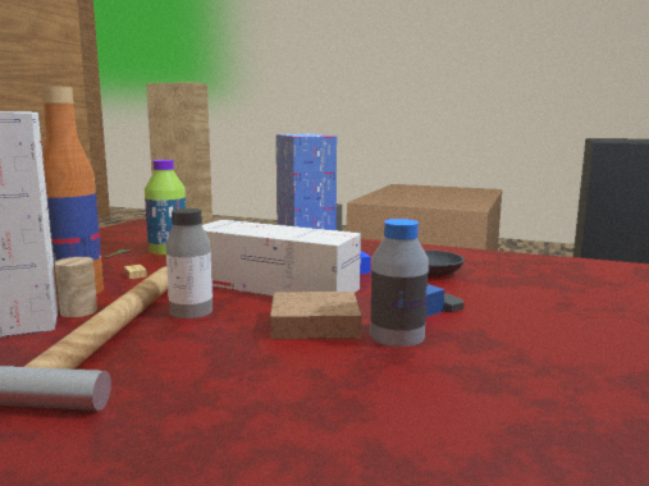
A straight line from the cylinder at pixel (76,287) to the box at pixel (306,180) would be 341mm long.
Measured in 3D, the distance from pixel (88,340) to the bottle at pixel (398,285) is 263mm.
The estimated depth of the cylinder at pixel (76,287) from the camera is 544mm.
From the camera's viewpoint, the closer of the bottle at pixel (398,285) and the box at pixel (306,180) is the bottle.
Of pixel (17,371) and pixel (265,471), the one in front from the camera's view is pixel (265,471).
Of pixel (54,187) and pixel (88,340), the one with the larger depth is pixel (54,187).
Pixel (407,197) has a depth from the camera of 2150mm.
